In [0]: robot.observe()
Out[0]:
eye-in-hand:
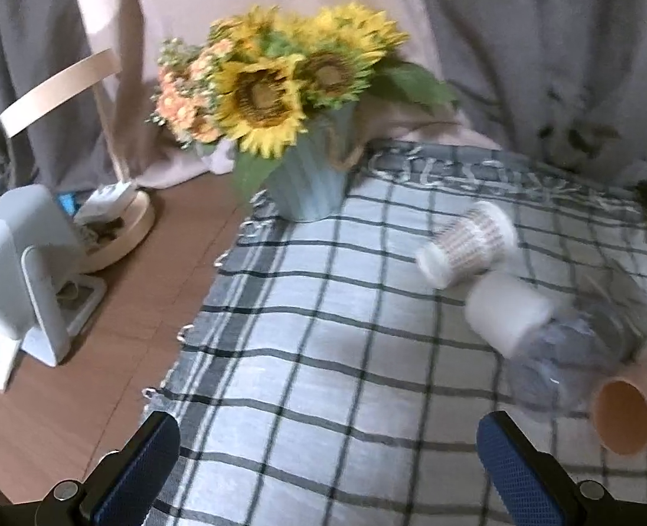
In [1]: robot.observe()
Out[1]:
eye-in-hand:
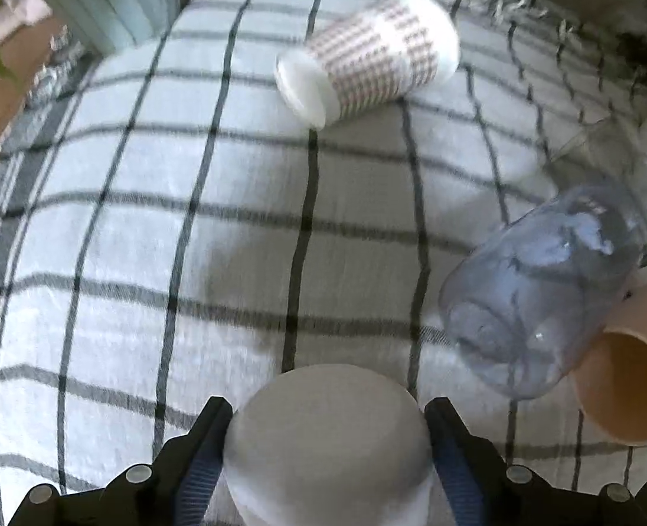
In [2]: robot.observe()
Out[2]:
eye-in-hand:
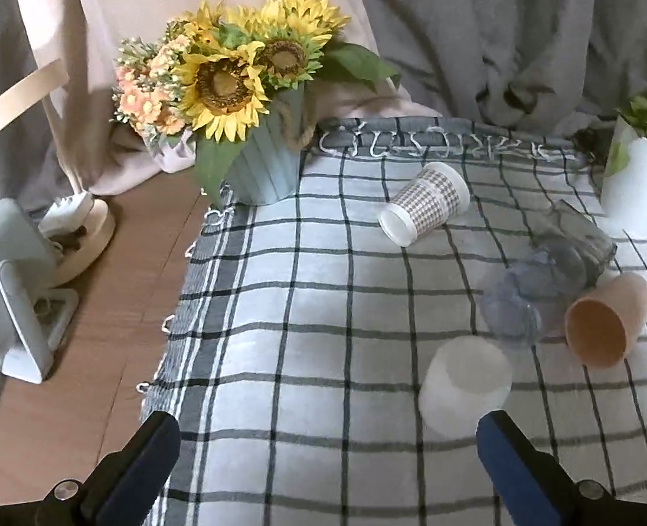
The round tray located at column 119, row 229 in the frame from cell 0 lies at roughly 49.2 centimetres from the camera.
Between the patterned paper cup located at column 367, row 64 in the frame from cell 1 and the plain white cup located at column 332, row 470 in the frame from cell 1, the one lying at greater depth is the patterned paper cup.
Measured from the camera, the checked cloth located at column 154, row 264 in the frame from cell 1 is 17.5 centimetres away.
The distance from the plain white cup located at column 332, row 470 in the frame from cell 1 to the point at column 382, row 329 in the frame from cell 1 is 10.0 centimetres.
